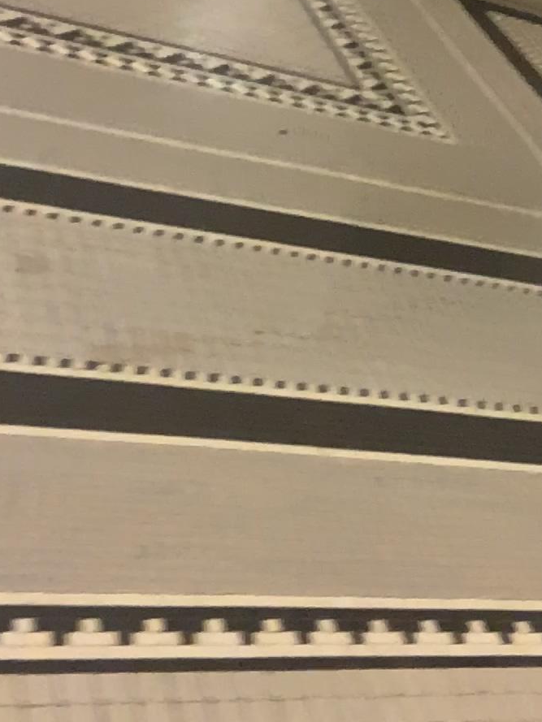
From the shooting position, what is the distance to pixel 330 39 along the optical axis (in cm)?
361

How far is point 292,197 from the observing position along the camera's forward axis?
9.02 ft

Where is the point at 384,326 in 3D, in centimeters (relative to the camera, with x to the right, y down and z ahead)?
(22, -7, 247)

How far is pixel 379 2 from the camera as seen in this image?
4027 millimetres

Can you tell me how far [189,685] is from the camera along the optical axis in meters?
1.63

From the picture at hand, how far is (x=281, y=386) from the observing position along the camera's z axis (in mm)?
2194

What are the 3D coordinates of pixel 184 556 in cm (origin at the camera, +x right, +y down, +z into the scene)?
(-12, 26, 181)

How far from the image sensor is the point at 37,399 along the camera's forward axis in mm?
1943

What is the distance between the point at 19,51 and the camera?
9.23 feet

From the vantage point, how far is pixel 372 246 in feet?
8.89

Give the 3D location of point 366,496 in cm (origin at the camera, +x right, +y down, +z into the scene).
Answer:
(15, 21, 205)

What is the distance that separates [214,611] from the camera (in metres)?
1.72
